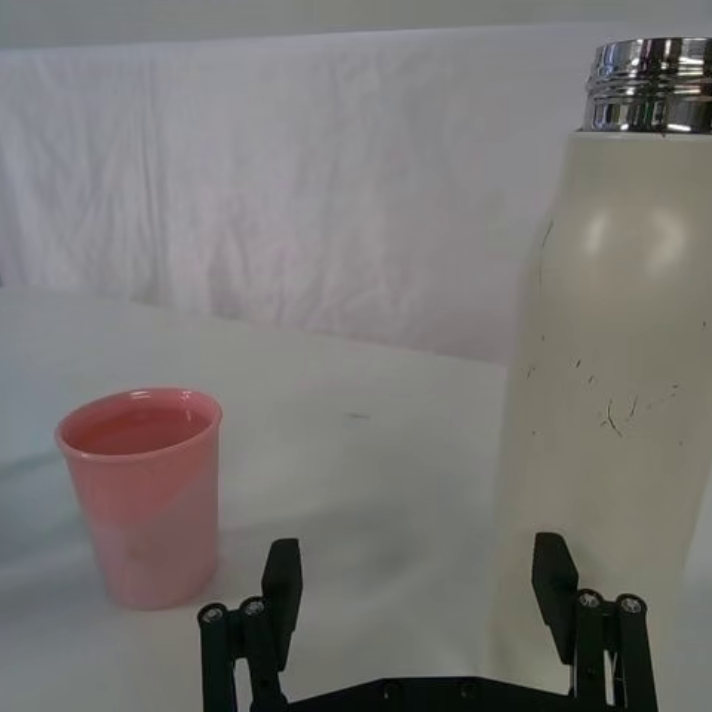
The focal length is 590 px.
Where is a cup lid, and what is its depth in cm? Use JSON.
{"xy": [146, 491], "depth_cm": 23.6}
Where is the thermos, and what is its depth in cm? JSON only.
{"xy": [631, 364], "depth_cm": 15.2}
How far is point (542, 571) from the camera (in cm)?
15.9
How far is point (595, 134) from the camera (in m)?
0.151
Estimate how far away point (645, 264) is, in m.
0.145
